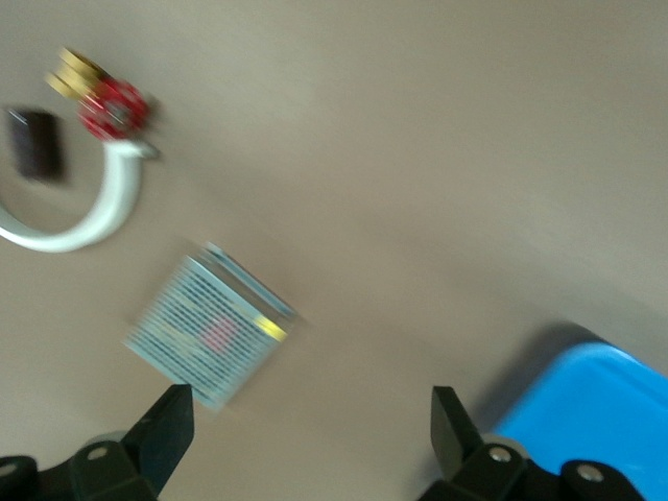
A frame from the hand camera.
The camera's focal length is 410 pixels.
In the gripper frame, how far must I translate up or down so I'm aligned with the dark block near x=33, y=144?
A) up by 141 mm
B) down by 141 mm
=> A)
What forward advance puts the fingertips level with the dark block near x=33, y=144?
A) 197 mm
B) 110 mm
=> A)
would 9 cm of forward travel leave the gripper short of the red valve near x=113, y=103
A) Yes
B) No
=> A)
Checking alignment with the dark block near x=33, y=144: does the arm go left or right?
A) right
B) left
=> B)
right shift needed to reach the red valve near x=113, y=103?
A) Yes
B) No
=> B)
